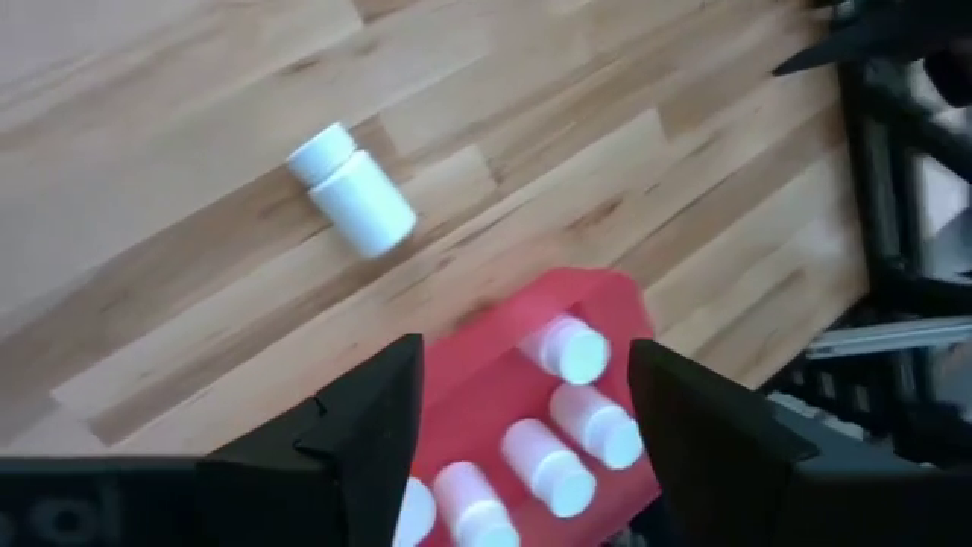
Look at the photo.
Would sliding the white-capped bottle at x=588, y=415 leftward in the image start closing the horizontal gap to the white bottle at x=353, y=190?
Yes.
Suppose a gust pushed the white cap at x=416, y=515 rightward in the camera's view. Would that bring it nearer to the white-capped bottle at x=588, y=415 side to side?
Yes.
